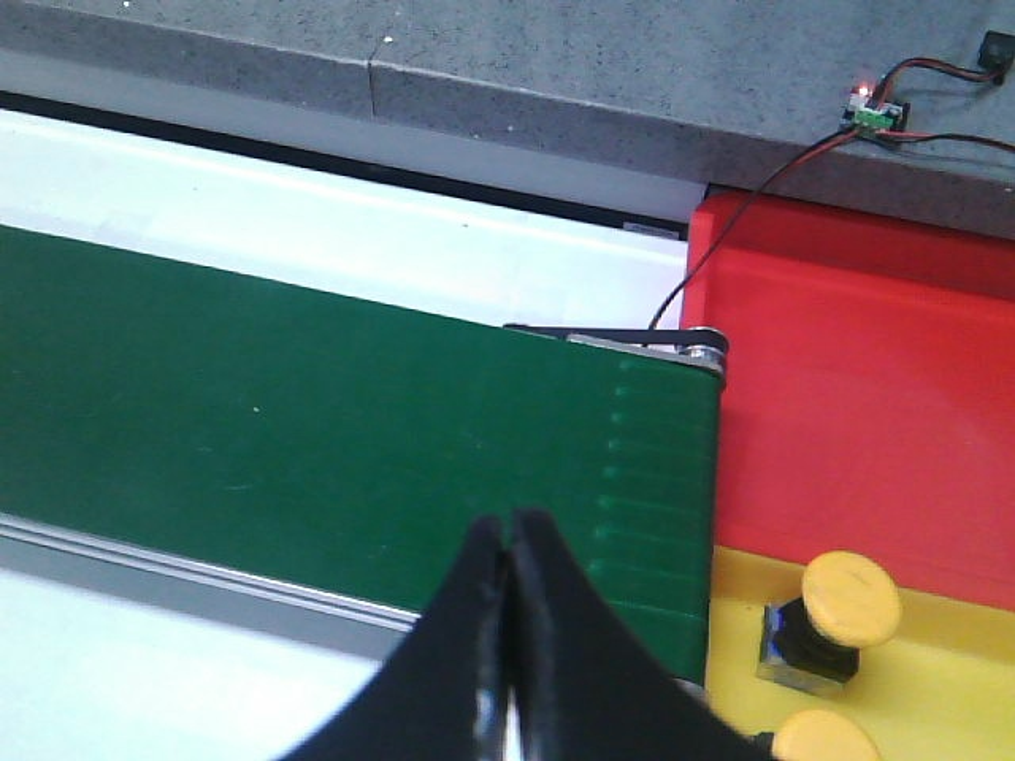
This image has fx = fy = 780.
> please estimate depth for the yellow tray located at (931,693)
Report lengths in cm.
about 35.8 centimeters
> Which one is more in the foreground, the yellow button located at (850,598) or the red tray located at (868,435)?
the yellow button
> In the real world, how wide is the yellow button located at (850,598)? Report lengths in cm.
about 3.7 centimeters
